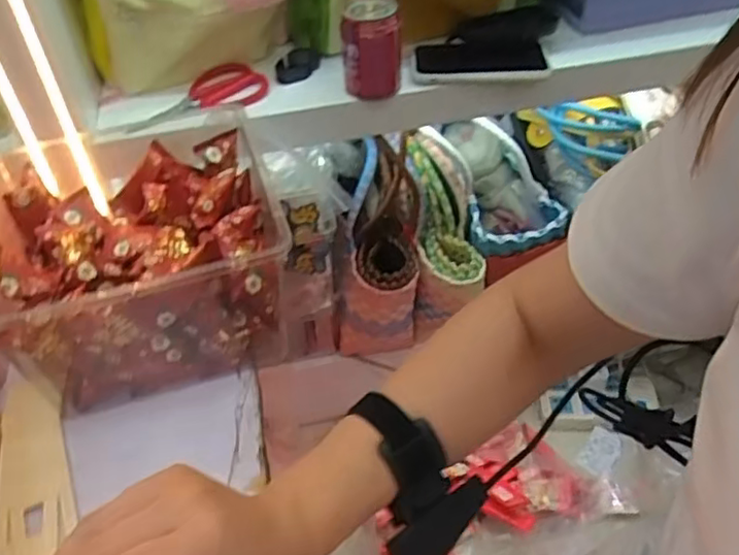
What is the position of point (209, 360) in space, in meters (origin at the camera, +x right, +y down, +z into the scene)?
(-0.145, 0.075, 0.587)

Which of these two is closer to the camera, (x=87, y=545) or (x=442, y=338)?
(x=87, y=545)

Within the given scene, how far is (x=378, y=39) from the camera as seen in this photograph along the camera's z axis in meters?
0.667

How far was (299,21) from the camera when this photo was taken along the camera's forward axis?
2.483ft

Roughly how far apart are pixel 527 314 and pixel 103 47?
0.588 meters

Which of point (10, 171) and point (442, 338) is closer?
point (442, 338)

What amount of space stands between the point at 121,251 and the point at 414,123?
356mm

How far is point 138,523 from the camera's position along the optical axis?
0.972 ft

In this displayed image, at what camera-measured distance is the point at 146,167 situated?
0.666 m

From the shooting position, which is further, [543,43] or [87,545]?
[543,43]

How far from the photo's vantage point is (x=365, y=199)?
91.2 cm

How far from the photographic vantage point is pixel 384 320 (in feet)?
3.010

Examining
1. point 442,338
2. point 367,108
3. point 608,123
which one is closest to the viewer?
point 442,338

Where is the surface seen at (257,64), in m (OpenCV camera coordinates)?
(-0.141, -0.267, 0.807)

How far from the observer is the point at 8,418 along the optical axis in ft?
1.867

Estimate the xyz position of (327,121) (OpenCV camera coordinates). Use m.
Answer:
(-0.048, -0.176, 0.729)

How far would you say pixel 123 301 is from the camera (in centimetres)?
48.4

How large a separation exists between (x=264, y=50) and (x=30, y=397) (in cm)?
47.2

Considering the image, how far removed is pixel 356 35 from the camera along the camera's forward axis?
0.659 m

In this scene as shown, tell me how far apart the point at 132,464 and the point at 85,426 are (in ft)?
0.182

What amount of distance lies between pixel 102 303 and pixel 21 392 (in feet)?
0.548

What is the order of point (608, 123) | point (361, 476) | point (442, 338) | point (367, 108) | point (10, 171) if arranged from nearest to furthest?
point (361, 476) → point (442, 338) → point (10, 171) → point (367, 108) → point (608, 123)

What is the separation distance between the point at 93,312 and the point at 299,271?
1.144 ft
